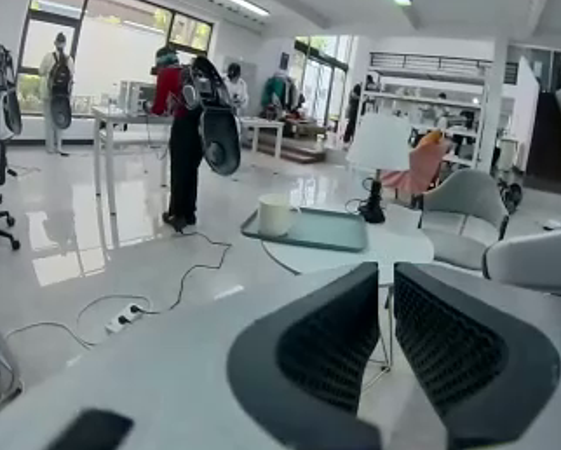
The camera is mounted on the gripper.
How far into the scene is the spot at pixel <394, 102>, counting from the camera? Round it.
About 346cm

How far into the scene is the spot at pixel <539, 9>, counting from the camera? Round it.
About 130cm

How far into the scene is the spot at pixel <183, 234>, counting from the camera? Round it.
About 214cm

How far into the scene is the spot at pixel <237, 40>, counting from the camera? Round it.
About 483cm

